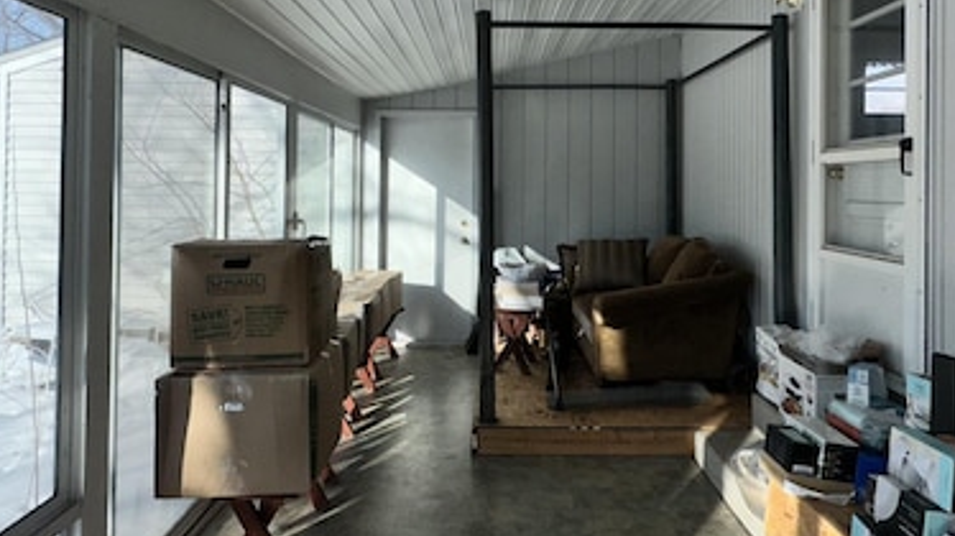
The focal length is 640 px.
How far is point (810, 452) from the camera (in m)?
2.377
